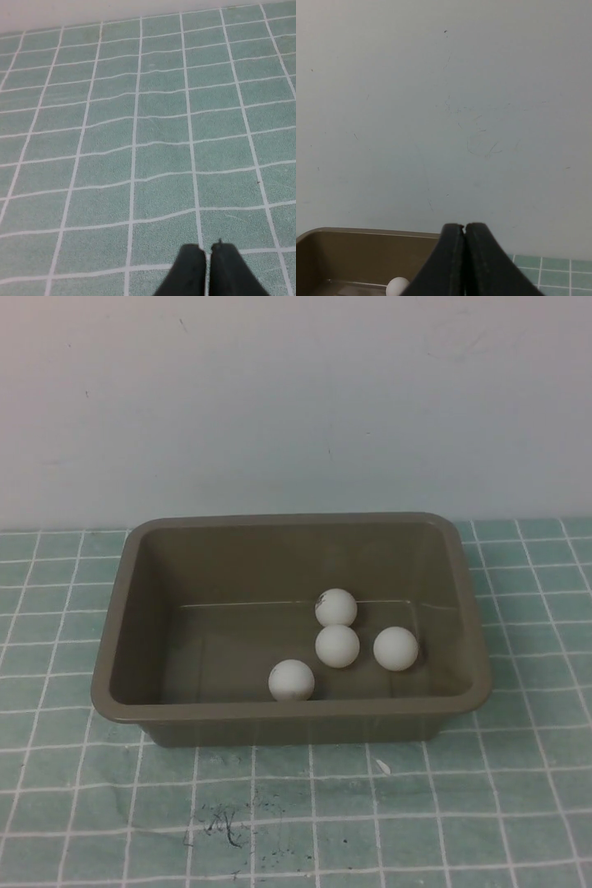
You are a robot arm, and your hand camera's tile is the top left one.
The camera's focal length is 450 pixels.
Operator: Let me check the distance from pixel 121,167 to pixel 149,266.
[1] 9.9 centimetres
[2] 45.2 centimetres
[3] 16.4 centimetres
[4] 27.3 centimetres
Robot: [1] 9.9 centimetres
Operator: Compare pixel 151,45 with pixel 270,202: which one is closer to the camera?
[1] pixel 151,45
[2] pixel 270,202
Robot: [2] pixel 270,202
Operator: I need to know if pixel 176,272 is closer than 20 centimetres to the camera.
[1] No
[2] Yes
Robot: [2] Yes
